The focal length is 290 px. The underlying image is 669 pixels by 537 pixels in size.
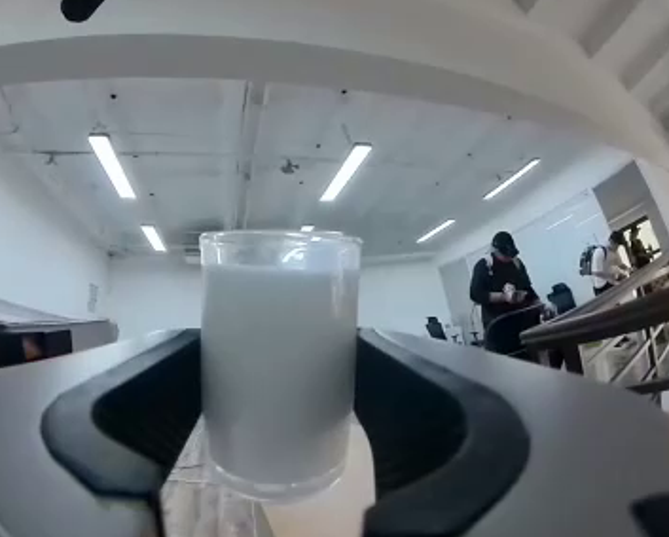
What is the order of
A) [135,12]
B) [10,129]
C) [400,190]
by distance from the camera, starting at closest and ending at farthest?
[135,12] → [10,129] → [400,190]

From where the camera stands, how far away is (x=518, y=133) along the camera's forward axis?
4475 millimetres

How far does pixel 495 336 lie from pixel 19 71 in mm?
2320

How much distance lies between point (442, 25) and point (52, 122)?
393.6cm

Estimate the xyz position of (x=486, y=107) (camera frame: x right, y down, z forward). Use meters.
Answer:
(0.930, -0.875, 1.458)

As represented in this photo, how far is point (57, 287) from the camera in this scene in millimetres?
3541

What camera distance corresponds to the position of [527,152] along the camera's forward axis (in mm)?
5133

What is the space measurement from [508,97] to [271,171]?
3483 millimetres

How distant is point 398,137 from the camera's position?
13.208ft

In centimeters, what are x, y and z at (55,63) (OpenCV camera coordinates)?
(-108.8, -74.9, 60.3)

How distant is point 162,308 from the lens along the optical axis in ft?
18.497

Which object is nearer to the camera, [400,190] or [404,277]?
[400,190]

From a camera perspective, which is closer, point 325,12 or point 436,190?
point 325,12

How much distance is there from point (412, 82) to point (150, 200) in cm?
436.2

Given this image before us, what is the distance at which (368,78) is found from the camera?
1.119m

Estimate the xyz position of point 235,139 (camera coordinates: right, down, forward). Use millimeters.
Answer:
(-1170, -1532, 3073)

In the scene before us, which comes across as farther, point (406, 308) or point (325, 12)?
point (406, 308)

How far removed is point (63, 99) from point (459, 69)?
3.528 m

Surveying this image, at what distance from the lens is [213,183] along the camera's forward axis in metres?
3.910

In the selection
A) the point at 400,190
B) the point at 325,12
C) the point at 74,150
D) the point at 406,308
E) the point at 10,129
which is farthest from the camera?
the point at 406,308

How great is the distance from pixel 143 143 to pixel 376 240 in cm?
575.6

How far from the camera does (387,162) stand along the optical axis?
4636mm

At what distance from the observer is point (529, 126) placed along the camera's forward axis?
14.113 feet
